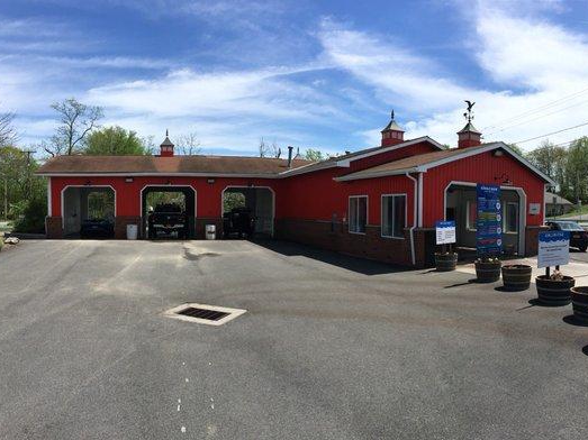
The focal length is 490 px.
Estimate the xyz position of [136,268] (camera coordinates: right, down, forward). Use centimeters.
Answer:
(-459, 143, 1443)

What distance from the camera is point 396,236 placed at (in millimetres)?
16524

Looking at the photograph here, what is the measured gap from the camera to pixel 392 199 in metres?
16.7

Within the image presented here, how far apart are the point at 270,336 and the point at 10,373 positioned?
10.9 feet

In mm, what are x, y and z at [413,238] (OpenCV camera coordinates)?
(3731, 580, 15187)

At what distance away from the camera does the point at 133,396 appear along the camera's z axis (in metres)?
5.05

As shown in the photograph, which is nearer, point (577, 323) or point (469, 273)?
point (577, 323)

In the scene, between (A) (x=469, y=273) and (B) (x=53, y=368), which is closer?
(B) (x=53, y=368)

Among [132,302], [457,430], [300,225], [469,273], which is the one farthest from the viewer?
[300,225]

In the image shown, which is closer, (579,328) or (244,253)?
(579,328)

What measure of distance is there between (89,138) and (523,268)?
52.3 metres

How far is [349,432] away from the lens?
4.23 m

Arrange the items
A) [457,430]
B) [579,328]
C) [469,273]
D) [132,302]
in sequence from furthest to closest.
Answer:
[469,273]
[132,302]
[579,328]
[457,430]

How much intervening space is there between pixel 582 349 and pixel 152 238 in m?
23.1

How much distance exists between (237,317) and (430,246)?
27.4ft

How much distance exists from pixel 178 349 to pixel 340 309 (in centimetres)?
342

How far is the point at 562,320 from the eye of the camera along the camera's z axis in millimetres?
7966

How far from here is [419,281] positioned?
12.3 meters

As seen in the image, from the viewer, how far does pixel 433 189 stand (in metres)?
15.5

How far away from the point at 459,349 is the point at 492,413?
201 centimetres

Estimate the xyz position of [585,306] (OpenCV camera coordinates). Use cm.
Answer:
(470, 141, 775)

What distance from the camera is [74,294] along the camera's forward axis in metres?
10.6

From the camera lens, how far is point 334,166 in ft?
66.8
